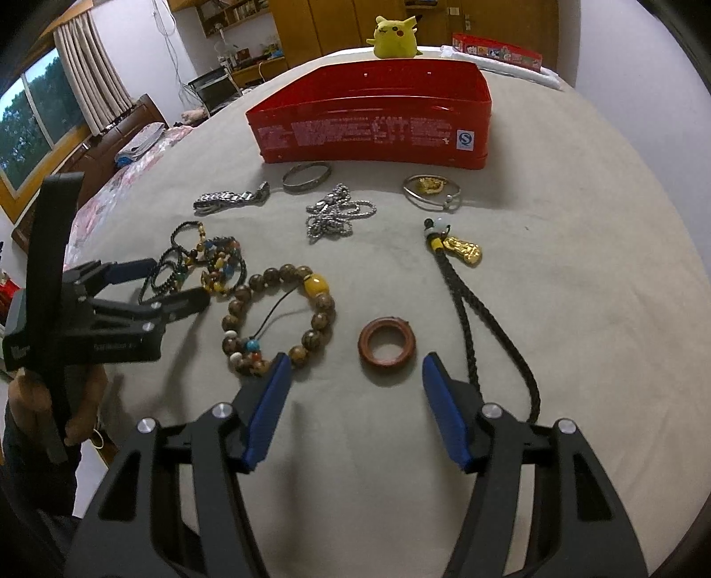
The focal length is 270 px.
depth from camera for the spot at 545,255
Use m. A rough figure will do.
about 0.15 m

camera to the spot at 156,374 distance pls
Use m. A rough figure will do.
about 0.15 m

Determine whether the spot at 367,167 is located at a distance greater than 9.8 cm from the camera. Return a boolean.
true

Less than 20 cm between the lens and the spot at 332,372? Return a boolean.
true

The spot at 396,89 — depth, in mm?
about 342 mm

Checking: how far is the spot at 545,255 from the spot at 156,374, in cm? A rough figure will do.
about 29 cm

